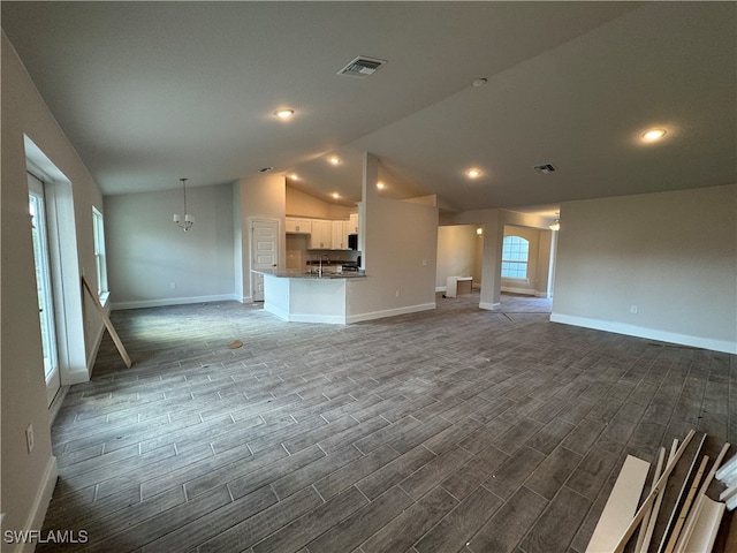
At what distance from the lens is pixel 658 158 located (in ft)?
13.4

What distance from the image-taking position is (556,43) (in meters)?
2.55

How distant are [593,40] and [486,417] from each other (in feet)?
10.8

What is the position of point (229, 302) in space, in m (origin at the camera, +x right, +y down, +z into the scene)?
(-3.48, 0.65, 7.60)

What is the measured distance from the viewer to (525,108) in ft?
11.7

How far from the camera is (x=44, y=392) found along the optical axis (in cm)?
186

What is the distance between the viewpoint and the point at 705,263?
4.62 m

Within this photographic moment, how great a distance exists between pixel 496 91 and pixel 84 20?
3.46m

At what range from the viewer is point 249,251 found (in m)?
7.43

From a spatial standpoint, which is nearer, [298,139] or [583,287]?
[298,139]

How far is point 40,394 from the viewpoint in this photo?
1792mm

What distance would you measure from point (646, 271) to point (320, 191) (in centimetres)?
757

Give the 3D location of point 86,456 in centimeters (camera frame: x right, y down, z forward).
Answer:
(-192, 123, 206)

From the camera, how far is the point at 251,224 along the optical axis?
24.1 ft

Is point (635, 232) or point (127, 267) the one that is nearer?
point (635, 232)

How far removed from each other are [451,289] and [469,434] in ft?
23.4

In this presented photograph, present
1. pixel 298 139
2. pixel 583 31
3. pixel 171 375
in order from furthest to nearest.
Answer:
pixel 298 139 > pixel 171 375 > pixel 583 31

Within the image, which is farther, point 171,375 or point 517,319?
point 517,319

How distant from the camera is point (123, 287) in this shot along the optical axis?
664cm

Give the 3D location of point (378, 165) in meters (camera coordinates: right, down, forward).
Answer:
(0.19, -2.21, 6.01)

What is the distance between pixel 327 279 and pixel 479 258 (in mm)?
7721

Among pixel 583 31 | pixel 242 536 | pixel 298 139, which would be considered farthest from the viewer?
pixel 298 139

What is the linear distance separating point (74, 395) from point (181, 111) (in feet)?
9.38
